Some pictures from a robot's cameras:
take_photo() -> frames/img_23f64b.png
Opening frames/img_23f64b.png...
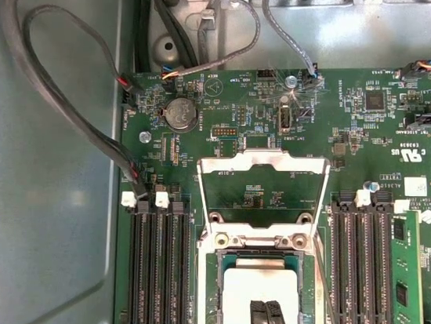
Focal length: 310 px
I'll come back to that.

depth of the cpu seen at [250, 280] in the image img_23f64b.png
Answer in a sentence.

Judging by eye, the cpu seen at [250, 280] in the image img_23f64b.png is 171 millimeters from the camera.

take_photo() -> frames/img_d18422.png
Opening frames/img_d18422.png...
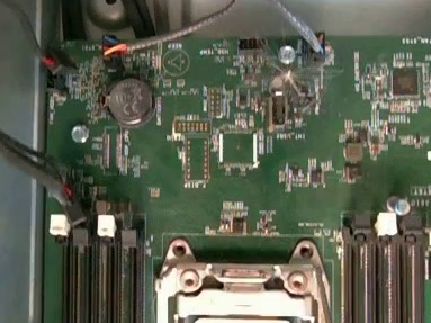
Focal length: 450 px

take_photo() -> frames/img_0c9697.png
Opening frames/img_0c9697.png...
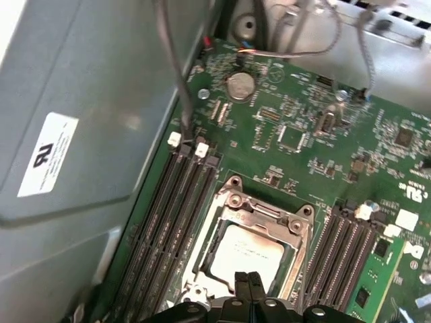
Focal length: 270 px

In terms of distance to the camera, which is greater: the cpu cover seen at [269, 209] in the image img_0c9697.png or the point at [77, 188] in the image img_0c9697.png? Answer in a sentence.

As for the cpu cover seen at [269, 209] in the image img_0c9697.png and the point at [77, 188] in the image img_0c9697.png, the farther away is the cpu cover seen at [269, 209] in the image img_0c9697.png.

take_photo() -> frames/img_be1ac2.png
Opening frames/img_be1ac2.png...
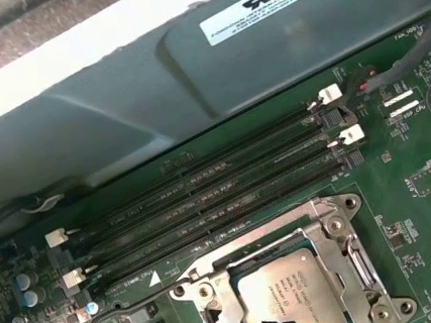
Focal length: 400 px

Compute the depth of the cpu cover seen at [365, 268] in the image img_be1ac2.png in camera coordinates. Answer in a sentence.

From the lens, the cpu cover seen at [365, 268] in the image img_be1ac2.png is about 175 millimeters away.

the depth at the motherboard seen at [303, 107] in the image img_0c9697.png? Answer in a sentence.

The motherboard seen at [303, 107] in the image img_0c9697.png has a depth from the camera of 188 millimeters.

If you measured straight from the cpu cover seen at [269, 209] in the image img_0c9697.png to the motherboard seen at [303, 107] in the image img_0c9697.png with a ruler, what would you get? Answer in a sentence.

The cpu cover seen at [269, 209] in the image img_0c9697.png and the motherboard seen at [303, 107] in the image img_0c9697.png sit about 76 millimeters from each other.

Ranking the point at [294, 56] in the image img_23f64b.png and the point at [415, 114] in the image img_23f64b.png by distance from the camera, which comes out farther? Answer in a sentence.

Given the point at [294, 56] in the image img_23f64b.png and the point at [415, 114] in the image img_23f64b.png, the farther one from the lens is the point at [294, 56] in the image img_23f64b.png.

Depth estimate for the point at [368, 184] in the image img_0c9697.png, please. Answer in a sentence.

The camera sees the point at [368, 184] in the image img_0c9697.png at a depth of 186 millimeters.

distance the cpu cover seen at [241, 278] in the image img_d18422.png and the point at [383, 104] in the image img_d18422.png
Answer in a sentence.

distance from the cpu cover seen at [241, 278] in the image img_d18422.png to the point at [383, 104] in the image img_d18422.png is roughly 96 millimeters

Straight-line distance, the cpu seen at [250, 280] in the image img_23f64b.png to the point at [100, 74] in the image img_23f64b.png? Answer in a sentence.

Taking depth into account, the cpu seen at [250, 280] in the image img_23f64b.png and the point at [100, 74] in the image img_23f64b.png are 144 millimeters apart.

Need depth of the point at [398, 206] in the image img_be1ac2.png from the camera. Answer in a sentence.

The range from the camera to the point at [398, 206] in the image img_be1ac2.png is 182 millimeters.

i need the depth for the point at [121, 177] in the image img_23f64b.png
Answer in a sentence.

The range from the camera to the point at [121, 177] in the image img_23f64b.png is 197 millimeters.

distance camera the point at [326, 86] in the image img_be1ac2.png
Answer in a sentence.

The point at [326, 86] in the image img_be1ac2.png has a depth from the camera of 183 millimeters.

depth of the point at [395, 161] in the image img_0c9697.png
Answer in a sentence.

The point at [395, 161] in the image img_0c9697.png lies at roughly 186 millimeters from the camera.

